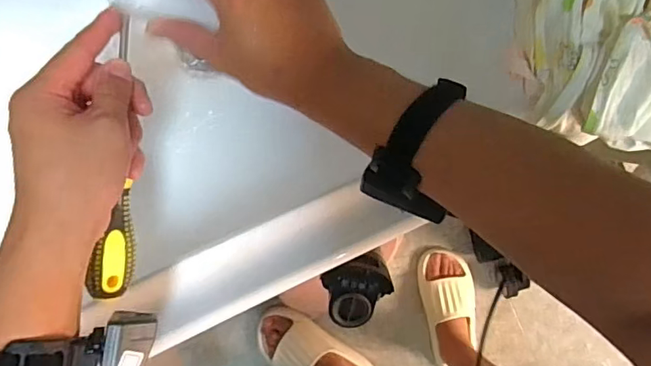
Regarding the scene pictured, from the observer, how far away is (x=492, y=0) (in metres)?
0.417

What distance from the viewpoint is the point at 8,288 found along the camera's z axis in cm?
32.7

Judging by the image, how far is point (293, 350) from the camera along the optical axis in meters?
1.174

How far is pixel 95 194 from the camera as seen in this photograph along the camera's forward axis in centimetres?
35.3

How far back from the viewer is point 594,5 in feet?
1.217

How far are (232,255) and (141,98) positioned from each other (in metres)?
0.142

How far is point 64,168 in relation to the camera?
13.17 inches

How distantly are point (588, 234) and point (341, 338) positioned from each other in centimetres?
101.1

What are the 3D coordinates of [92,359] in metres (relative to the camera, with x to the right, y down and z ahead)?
(-0.141, 0.108, 0.354)

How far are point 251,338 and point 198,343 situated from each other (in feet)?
0.377

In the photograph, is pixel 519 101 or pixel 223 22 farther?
pixel 519 101

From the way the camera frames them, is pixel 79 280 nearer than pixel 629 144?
Yes

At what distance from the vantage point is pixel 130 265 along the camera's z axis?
41.8cm

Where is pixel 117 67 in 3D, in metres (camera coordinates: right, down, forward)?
(-0.145, -0.085, 0.386)

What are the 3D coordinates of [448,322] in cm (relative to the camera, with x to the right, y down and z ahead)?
(28.6, 31.5, 114.7)

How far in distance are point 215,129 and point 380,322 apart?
823 mm

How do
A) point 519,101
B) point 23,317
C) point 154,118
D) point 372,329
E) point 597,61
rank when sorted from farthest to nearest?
point 372,329, point 154,118, point 519,101, point 597,61, point 23,317

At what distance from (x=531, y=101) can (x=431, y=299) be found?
33.14 inches

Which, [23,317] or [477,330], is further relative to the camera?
[477,330]

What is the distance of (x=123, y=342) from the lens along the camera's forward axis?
1.174 ft

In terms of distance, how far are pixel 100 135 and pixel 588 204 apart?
0.305 m

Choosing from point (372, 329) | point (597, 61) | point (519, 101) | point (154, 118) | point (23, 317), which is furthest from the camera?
point (372, 329)

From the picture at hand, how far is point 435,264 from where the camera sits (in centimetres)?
115.7
